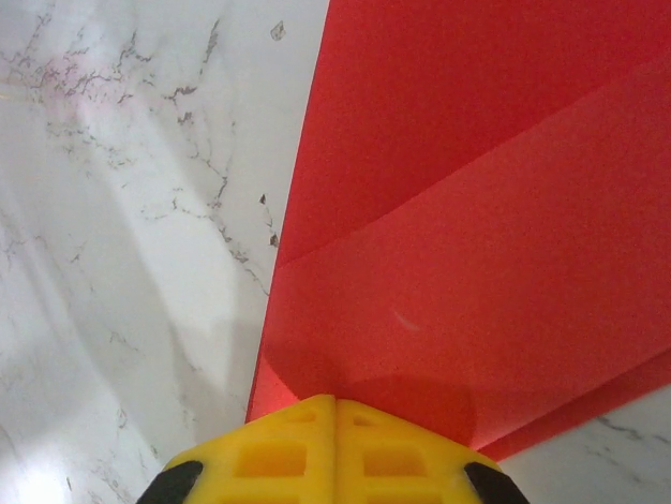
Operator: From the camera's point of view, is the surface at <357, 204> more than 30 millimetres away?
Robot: Yes
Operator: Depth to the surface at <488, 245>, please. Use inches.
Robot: 2.5 inches
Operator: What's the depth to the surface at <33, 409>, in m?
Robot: 0.268 metres
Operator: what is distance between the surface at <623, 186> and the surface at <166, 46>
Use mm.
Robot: 111 millimetres
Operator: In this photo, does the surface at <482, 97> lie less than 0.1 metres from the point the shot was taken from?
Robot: Yes
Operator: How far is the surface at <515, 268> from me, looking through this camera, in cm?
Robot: 6.3 centimetres
